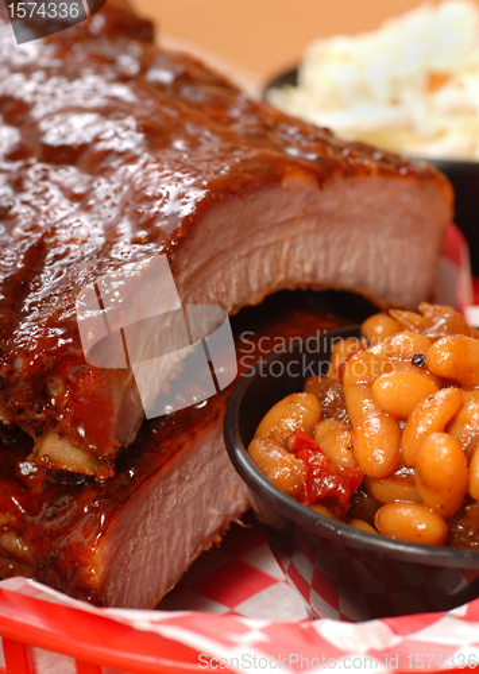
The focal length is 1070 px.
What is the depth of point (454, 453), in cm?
15.2
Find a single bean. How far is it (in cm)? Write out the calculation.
Position in the image: (441, 473)
Endpoints: (437, 433), (445, 516)
Apparent size = √((445 − 437)² + (516 − 433)²) = 83 px
True size ≈ 1.2 cm
Depth = focal length × true size / apparent size = 1070 × 1.2 / 83 = 15.5 cm
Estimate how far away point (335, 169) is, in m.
0.21
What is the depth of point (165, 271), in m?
0.18
